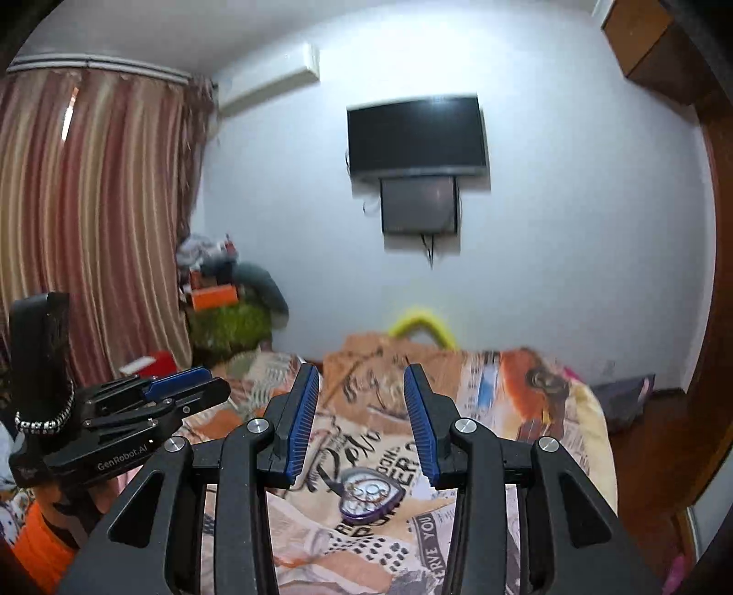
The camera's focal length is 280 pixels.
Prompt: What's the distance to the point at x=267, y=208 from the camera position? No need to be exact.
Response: about 1.8 m

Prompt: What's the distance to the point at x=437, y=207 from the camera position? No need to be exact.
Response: about 1.3 m

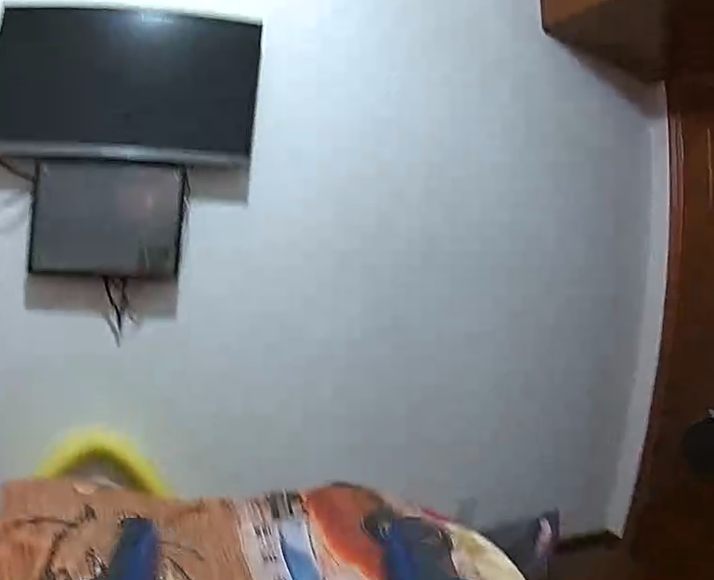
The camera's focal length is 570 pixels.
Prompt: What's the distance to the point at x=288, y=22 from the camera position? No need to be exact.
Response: about 1.6 m

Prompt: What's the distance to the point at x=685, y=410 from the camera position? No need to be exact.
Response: about 1.9 m

